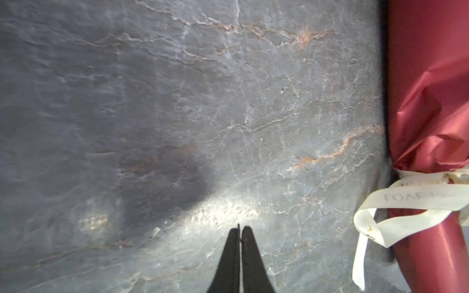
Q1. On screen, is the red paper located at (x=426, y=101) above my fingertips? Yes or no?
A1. yes

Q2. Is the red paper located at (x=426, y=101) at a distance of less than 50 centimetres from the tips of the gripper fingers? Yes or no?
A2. yes

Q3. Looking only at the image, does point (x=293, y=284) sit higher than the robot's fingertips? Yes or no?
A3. no

